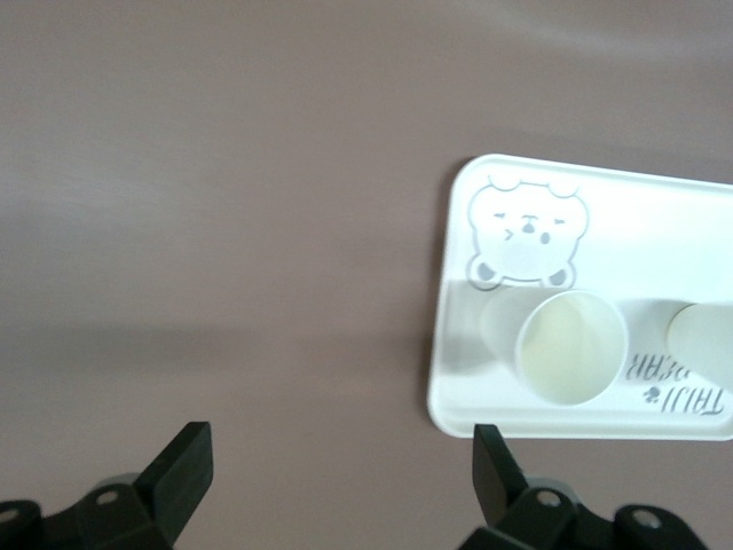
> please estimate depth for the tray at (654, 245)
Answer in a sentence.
From the look of it, the tray at (654, 245) is 0.366 metres from the camera.
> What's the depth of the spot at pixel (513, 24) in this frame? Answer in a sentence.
The depth of the spot at pixel (513, 24) is 0.328 metres.
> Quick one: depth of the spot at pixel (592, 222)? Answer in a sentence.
The distance from the camera to the spot at pixel (592, 222) comes out to 0.355 metres.
